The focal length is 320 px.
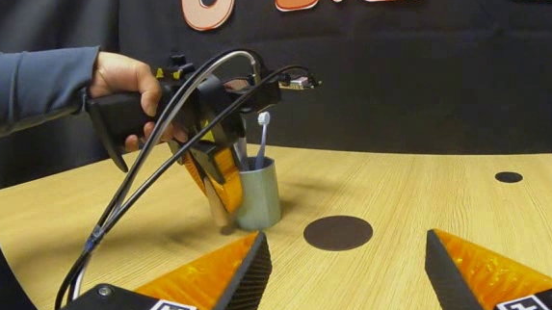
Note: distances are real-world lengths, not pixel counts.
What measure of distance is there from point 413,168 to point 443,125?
0.13 meters

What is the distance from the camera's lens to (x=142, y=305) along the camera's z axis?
0.09 meters

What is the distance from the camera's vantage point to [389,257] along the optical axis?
324mm

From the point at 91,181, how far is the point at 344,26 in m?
0.74

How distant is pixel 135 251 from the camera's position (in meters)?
0.37

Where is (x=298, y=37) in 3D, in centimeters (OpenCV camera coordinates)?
(4.4, -31.2, 67.9)

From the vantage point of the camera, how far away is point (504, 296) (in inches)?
2.99

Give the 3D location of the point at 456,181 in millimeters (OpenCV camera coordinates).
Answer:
(314, 65, 486)

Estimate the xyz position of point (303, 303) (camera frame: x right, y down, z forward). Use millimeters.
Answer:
(18, 167, 271)

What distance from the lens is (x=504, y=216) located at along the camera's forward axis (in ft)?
1.10

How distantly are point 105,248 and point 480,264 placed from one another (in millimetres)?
438

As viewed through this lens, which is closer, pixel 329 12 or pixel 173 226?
pixel 173 226

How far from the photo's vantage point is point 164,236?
1.353 ft

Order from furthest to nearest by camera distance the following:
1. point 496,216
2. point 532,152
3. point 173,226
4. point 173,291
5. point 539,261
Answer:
1. point 532,152
2. point 173,226
3. point 496,216
4. point 539,261
5. point 173,291

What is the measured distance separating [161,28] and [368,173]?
0.85 metres

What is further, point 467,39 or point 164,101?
point 467,39

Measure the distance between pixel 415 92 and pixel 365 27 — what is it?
0.19 metres

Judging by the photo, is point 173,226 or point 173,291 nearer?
point 173,291

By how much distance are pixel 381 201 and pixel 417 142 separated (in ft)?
0.85

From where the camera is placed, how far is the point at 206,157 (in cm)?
35.5

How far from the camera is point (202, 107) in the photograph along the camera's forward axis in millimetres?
334

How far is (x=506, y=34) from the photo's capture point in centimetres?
42.4

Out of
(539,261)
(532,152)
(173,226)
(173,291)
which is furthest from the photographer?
(532,152)
